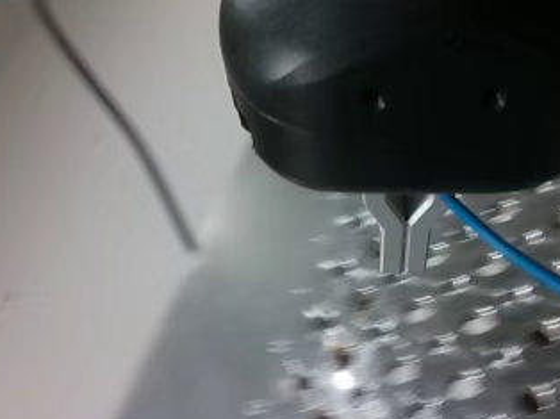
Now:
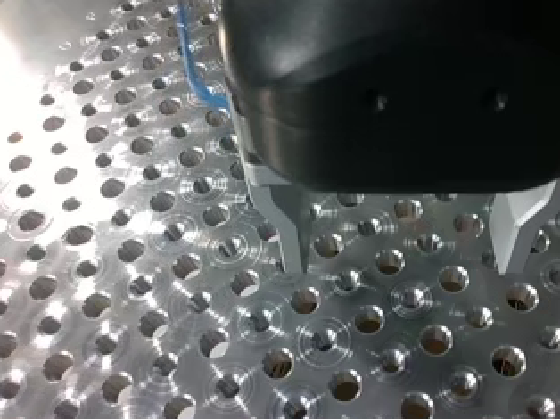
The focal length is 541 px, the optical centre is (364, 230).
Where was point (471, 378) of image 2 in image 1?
out of view
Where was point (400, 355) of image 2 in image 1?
out of view
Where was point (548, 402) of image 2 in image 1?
out of view
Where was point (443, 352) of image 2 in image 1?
out of view
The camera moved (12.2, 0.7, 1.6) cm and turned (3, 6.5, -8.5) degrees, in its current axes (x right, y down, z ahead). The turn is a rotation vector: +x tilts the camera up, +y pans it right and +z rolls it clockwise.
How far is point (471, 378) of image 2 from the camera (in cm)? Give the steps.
Match in image 1: out of view, so can't triangulate
Estimated depth ≈ 14.8 cm
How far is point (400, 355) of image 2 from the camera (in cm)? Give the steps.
Match in image 1: out of view, so can't triangulate
Estimated depth ≈ 15.2 cm
